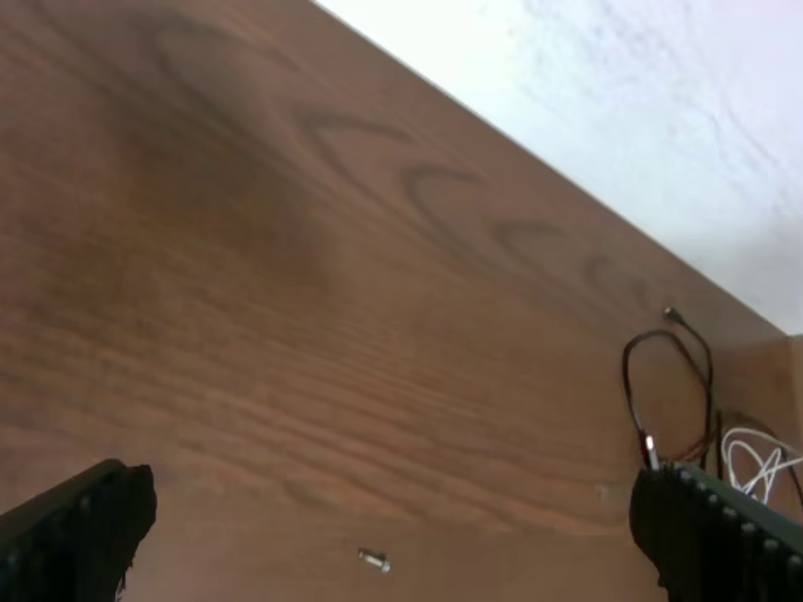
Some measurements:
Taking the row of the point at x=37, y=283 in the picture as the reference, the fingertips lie below it.
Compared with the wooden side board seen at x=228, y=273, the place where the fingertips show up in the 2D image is lower.
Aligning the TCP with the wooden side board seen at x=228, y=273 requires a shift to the left.
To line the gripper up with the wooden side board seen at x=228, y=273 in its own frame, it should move 4 in to the left and 2 in down.
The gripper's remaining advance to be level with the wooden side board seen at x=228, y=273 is 9 in.
